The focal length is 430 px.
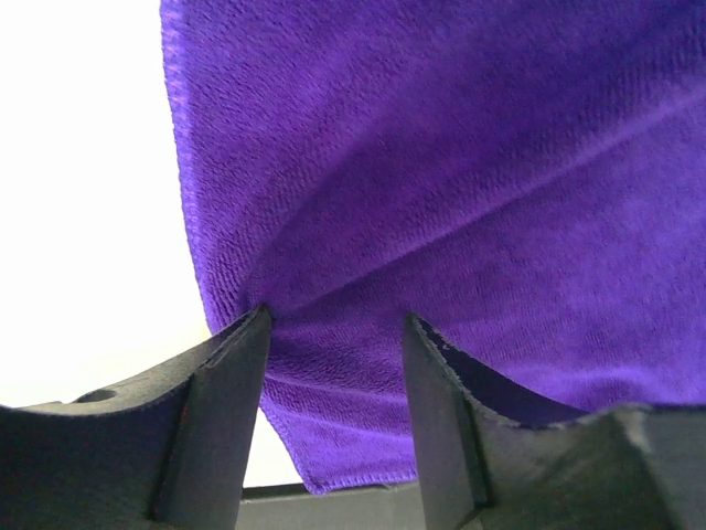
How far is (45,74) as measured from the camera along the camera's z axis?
0.103 metres

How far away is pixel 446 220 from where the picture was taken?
12.7 centimetres

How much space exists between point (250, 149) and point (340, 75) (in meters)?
0.029

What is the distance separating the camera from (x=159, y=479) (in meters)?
0.069

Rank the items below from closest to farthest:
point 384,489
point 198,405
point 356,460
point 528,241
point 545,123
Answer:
point 198,405 < point 545,123 < point 528,241 < point 356,460 < point 384,489

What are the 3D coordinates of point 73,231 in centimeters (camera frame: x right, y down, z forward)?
(-8.4, -1.1, 12.9)

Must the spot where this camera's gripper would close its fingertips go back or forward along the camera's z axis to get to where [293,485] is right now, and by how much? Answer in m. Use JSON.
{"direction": "forward", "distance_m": 0.079}

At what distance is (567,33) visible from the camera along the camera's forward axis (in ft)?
0.330

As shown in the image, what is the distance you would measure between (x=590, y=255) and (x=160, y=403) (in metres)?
0.133

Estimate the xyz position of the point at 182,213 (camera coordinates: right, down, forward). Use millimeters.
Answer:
(-50, -16, 127)

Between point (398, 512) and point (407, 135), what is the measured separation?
223 mm

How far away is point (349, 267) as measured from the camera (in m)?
0.135

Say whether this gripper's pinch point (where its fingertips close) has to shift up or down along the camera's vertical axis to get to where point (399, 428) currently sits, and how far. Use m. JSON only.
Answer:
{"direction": "down", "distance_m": 0.048}

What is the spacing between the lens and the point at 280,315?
5.60 inches

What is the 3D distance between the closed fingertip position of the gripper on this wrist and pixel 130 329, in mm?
74

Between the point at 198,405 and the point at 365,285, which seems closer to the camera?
the point at 198,405

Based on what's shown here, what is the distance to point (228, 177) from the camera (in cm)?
11.5

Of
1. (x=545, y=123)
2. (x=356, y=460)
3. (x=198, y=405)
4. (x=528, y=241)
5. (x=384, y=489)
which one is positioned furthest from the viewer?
(x=384, y=489)

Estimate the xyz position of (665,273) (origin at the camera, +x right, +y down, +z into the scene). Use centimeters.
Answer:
(10.6, 0.2, 14.4)

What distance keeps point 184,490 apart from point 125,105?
91 mm

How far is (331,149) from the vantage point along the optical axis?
0.375ft

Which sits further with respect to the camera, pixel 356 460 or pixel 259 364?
pixel 356 460

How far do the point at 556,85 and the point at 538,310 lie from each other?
0.245ft

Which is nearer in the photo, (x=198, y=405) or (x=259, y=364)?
(x=198, y=405)

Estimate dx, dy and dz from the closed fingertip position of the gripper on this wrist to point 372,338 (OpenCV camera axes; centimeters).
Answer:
(1.3, 0.7, 0.0)

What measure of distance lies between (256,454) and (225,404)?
0.400 feet

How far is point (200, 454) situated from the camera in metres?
0.086
